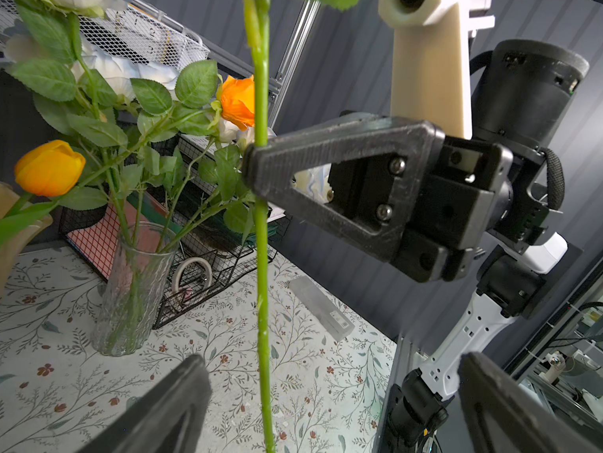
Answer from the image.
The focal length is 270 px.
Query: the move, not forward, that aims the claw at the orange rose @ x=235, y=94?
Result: 11.8 cm to the left, then 6.4 cm up
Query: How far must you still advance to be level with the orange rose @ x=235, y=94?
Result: roughly 29.5 cm
